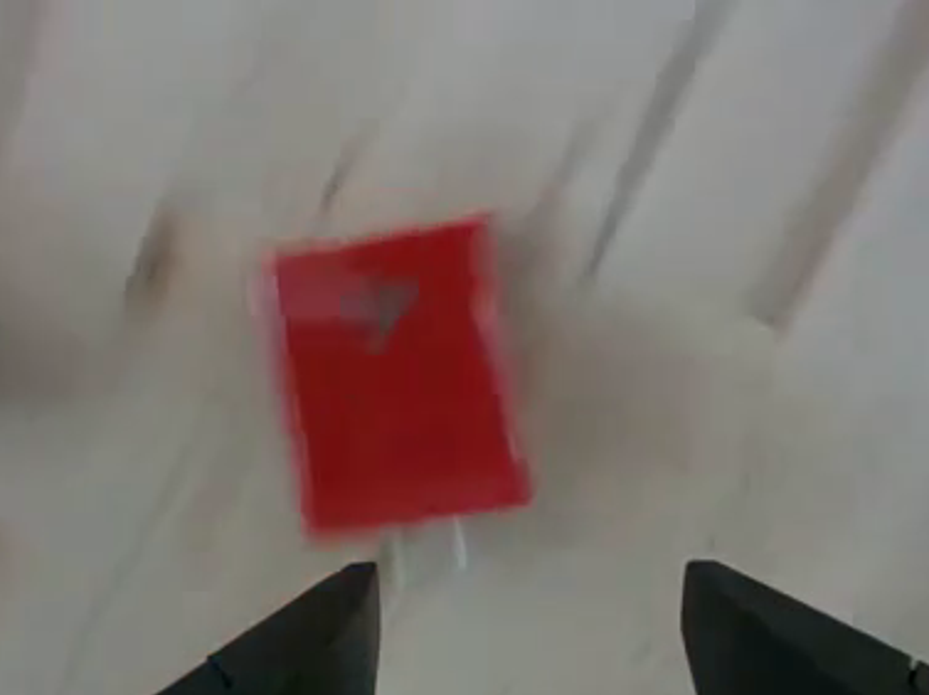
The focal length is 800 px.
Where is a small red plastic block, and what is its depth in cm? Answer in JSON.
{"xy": [385, 311], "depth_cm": 13.8}
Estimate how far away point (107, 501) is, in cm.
17.1
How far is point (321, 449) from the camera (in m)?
0.140
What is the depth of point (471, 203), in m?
0.159
